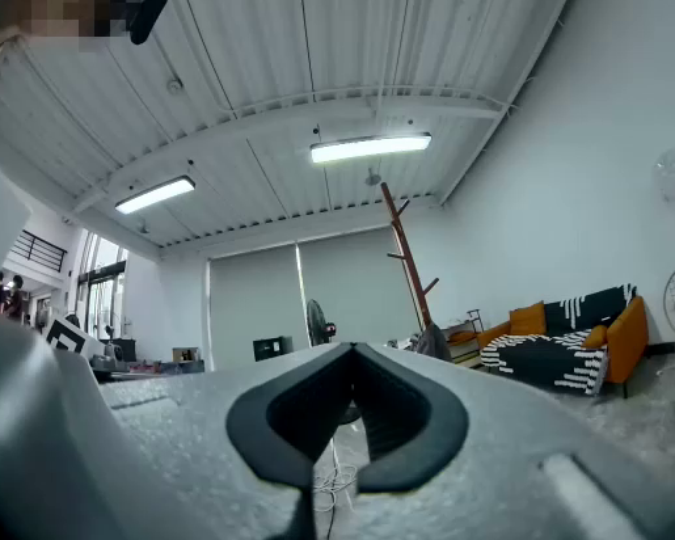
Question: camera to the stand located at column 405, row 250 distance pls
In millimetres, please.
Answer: The depth is 825 millimetres.

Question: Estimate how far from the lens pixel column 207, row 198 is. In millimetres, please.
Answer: It's roughly 2365 millimetres from the lens.

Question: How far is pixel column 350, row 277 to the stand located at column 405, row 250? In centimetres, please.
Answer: The distance is about 238.8 centimetres.

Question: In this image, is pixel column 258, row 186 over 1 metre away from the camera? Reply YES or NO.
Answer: YES

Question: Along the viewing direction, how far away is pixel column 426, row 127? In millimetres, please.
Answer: That's 1748 millimetres.

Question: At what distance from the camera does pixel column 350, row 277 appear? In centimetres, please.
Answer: It's about 320.3 centimetres away.

